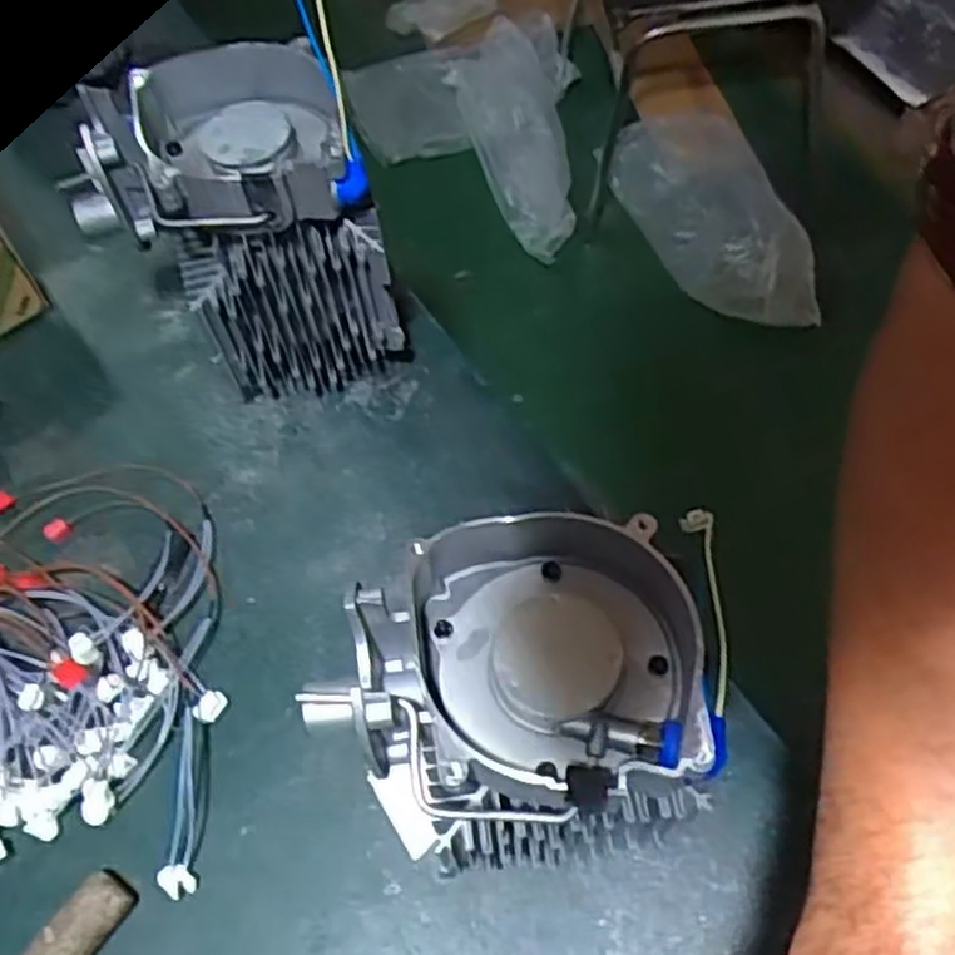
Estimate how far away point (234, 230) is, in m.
0.529
